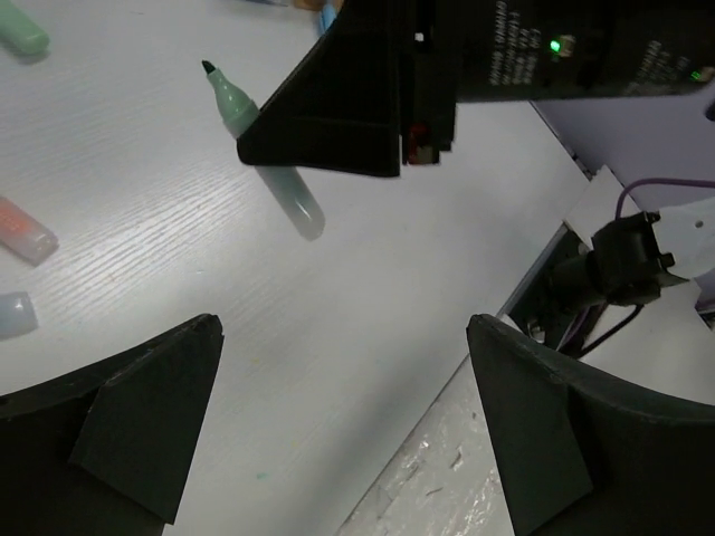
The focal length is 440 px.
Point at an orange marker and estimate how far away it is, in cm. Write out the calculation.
Location: (24, 233)
Edge pixels: (9, 248), (32, 218)
Size in the image = √((32 − 9)² + (248 − 218)²) = 38 px
Actual size ≈ 2.4 cm
Depth = focal length × actual size / size in the image = 440 × 2.4 / 38 = 27.8 cm
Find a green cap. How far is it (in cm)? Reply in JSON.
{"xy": [20, 32], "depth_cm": 32.4}
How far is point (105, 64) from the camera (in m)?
0.363
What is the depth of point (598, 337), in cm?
56.4
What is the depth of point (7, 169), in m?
0.304
